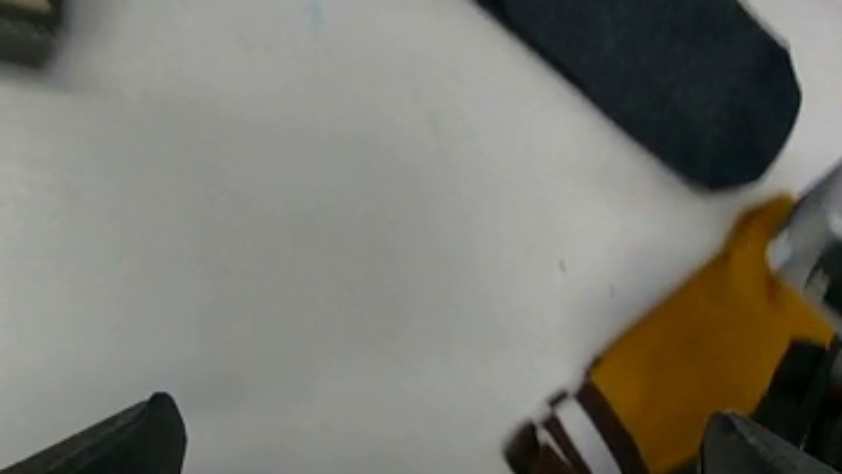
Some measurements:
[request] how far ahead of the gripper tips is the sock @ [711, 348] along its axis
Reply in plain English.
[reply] Looking down the gripper's axis, the fingertips are behind the sock @ [711, 348] by 15.6 centimetres.
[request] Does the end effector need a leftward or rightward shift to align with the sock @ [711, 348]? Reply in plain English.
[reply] Aligning the TCP with the sock @ [711, 348] requires a shift to the right.
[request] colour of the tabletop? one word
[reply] white
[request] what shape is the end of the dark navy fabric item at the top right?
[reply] rounded, blunt
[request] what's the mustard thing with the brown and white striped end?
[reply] looks like a sock
